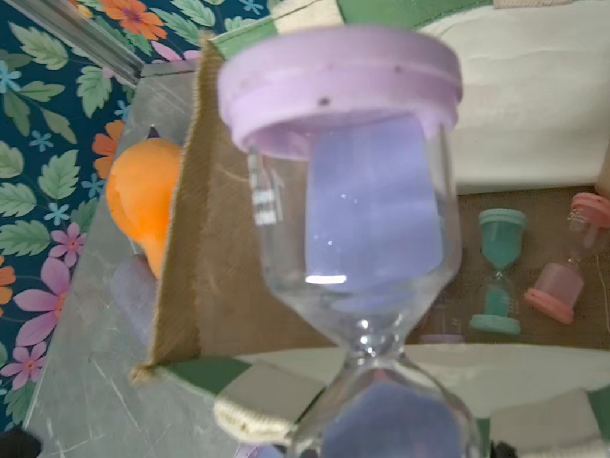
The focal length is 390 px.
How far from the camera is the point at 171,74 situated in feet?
2.29

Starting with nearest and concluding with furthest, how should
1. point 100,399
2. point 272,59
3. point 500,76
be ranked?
1. point 272,59
2. point 500,76
3. point 100,399

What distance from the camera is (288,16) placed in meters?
0.22

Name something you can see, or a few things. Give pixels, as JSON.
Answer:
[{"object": "purple hourglass", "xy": [376, 217]}]

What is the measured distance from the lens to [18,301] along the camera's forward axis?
0.67m

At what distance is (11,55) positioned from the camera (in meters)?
0.65

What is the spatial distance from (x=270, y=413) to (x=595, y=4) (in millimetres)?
233

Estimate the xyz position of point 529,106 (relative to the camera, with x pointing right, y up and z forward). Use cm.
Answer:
(15.2, 7.8, 24.4)

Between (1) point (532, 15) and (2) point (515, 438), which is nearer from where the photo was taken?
(2) point (515, 438)

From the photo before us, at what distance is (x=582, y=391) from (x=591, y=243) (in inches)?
8.90

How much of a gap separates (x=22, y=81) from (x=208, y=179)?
0.57 m

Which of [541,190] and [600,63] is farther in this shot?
[541,190]

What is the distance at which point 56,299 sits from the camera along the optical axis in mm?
712

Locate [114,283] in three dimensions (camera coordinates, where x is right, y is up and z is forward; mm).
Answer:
(-233, -66, 553)

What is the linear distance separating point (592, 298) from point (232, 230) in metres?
0.29

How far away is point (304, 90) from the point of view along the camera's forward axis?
6.6 cm

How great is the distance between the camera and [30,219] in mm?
681

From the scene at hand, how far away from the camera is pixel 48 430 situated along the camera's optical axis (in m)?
0.58
